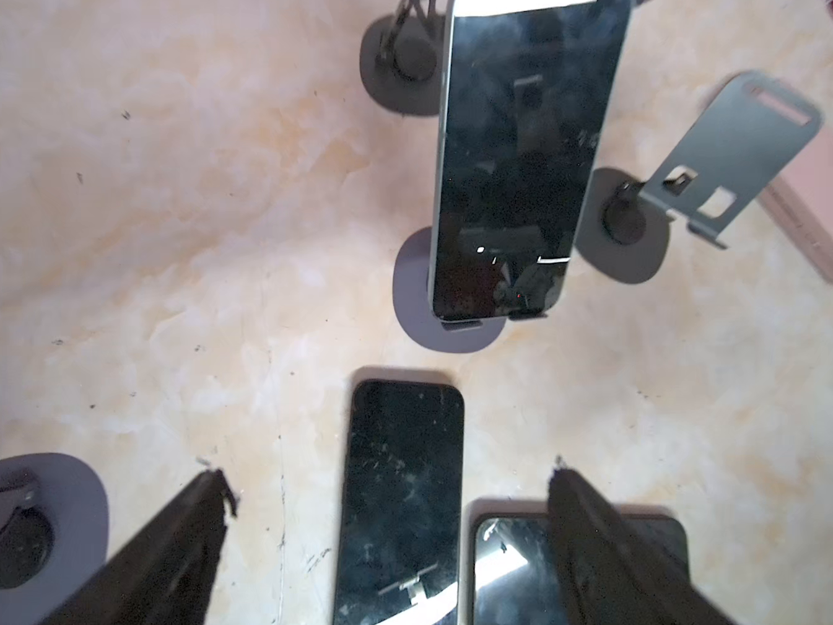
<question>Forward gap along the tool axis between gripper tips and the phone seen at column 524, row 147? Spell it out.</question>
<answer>five inches</answer>
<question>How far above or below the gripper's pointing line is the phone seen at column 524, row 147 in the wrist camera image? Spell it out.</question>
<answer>up: two inches</answer>
